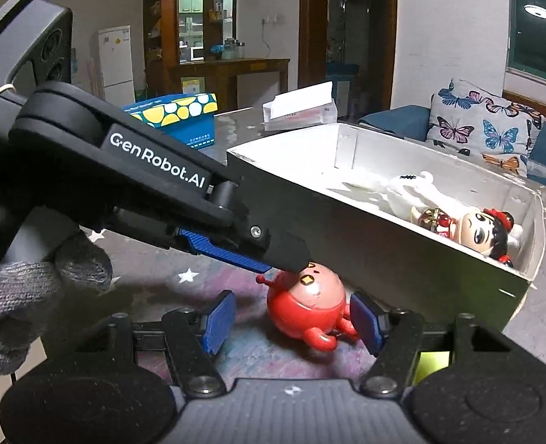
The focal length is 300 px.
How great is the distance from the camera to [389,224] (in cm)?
18.1

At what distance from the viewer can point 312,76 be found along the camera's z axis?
241.0cm

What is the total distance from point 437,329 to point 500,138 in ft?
5.331

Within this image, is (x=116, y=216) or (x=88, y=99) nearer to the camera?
(x=88, y=99)

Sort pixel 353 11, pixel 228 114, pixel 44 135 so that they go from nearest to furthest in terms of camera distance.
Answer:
pixel 44 135 < pixel 228 114 < pixel 353 11

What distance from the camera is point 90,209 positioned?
11.5 cm

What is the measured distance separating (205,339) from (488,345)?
3.45 inches

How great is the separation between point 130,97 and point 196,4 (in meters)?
1.650

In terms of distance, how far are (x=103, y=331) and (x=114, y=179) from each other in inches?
1.81

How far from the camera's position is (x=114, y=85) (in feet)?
11.266

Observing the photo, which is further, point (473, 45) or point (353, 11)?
point (353, 11)

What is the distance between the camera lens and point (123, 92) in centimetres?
357.0

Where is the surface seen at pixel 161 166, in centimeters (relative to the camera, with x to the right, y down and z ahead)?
(-3.6, -1.7, 9.0)

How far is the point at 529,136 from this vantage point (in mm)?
1109

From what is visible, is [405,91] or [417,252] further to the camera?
[405,91]

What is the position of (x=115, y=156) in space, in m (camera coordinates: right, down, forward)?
(-0.048, -0.020, 0.081)

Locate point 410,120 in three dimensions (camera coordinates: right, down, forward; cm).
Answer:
(69.1, -52.0, 135.8)

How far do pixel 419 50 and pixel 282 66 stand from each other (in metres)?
1.193

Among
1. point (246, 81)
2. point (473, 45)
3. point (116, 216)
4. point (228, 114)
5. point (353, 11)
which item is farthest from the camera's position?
point (353, 11)

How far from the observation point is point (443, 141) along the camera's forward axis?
1373 mm

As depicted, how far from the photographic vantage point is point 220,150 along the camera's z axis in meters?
0.513

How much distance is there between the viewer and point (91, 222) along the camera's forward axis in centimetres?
12.0

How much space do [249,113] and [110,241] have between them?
58.8cm
